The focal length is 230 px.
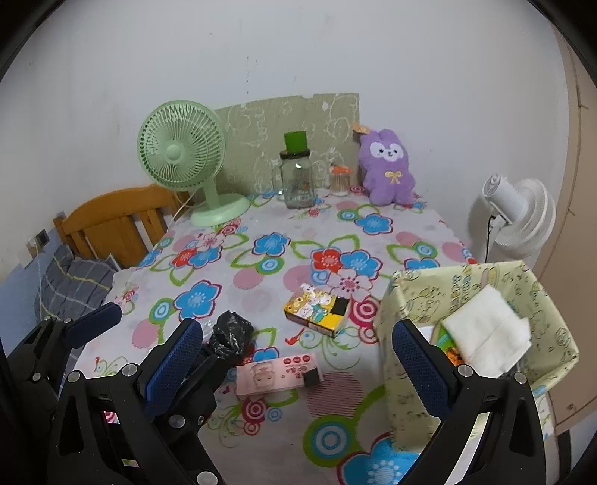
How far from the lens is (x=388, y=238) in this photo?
0.417 metres

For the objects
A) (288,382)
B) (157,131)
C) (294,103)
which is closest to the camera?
(288,382)

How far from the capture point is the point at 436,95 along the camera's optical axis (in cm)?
45.7

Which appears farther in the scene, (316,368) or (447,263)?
(447,263)

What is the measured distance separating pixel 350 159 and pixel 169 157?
1.572 ft

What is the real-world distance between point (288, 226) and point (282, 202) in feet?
0.486

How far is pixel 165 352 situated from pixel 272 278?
29.1 centimetres

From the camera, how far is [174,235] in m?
0.536

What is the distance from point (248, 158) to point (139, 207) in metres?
0.449

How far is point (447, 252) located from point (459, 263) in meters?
0.034

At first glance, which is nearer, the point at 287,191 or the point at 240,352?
the point at 240,352

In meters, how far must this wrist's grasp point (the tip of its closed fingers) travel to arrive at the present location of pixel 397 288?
0.101

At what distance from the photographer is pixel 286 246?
0.434m

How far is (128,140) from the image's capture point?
1.848 ft

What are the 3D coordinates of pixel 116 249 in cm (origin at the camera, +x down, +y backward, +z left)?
(-3.1, -79.9, 80.6)

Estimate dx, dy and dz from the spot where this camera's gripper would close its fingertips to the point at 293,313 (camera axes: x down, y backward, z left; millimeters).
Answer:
(34, -148, 5)

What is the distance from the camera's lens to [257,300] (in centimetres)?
33.0

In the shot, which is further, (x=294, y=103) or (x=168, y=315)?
(x=294, y=103)

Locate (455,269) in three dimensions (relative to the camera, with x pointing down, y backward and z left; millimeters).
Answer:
(14, -192, -159)

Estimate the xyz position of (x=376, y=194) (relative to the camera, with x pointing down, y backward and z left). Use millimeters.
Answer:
(-150, -521, -194)

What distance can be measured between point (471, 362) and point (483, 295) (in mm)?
70

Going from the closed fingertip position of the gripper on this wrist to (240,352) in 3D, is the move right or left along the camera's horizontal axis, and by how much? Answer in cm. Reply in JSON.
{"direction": "left", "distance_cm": 6.2}

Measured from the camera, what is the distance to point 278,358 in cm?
24.1

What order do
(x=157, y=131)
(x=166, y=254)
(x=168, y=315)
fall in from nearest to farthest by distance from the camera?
1. (x=168, y=315)
2. (x=157, y=131)
3. (x=166, y=254)

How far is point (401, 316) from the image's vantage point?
0.535ft

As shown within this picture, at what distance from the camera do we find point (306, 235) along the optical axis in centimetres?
45.7

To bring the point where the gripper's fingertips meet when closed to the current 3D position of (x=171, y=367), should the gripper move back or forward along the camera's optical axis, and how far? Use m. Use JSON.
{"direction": "back", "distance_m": 0.056}
